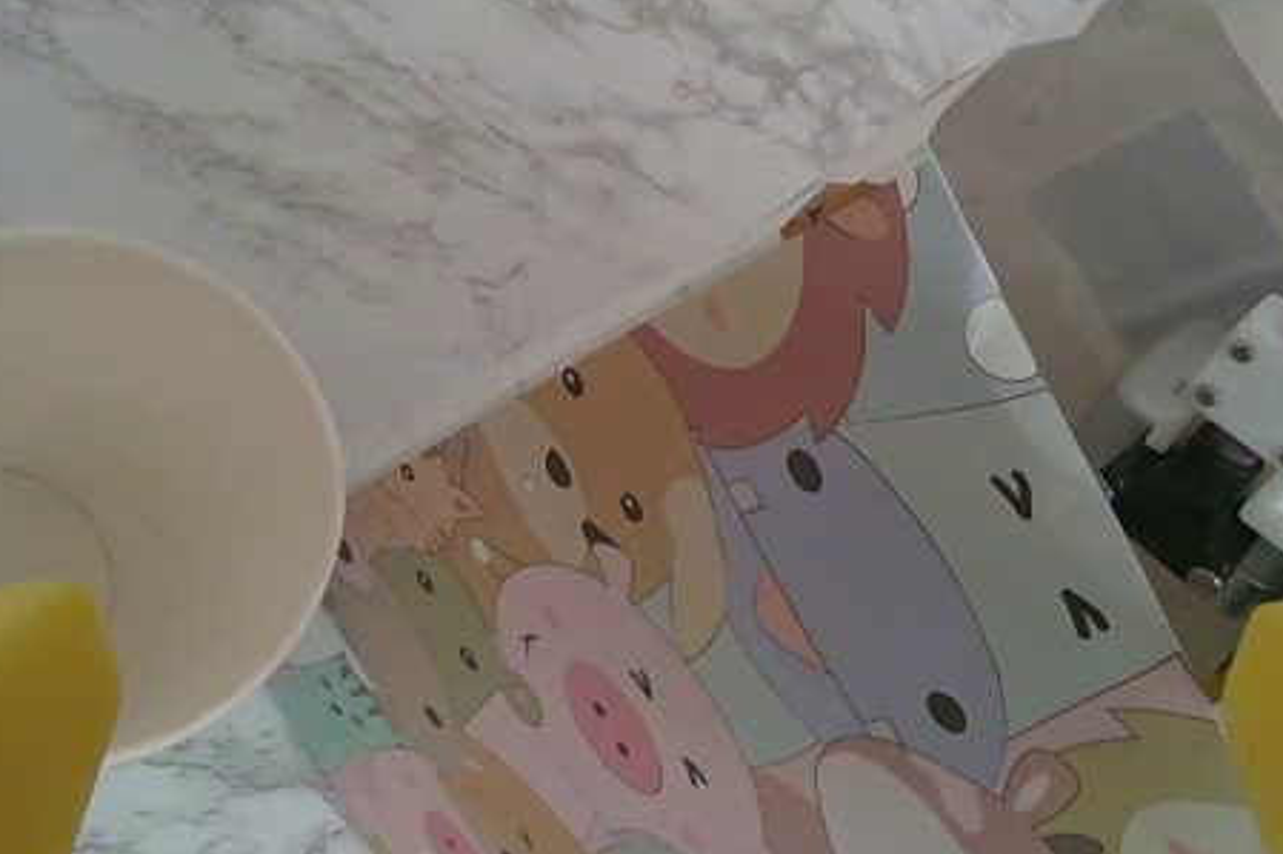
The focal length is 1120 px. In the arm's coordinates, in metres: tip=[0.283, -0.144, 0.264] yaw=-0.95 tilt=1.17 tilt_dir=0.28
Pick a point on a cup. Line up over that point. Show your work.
Cup: pixel (21, 407)
Going straight down, the gripper lands at: (35, 835)
Error right in the image ≈ -0.038 m
Error up in the image ≈ 0.075 m
Image right, in the arm's axes = (cos(yaw), sin(yaw)) = (cos(-0.95), sin(-0.95)) = (0.582, -0.813)
Image up, in the arm's axes = (-sin(yaw), cos(yaw)) = (0.813, 0.582)
Move = error right · image right + error up · image up = -0.038 · (0.582, -0.813) + 0.075 · (0.813, 0.582) = (0.039, 0.075) m
New position = tip + move = (0.283, -0.144) + (0.039, 0.075) = (0.322, -0.069) m
Distance to move = √(0.039² + 0.075²) = 0.085 m
Lined up to begin with (within 0.02 m)? 0.085 ≥ 0.02, so no
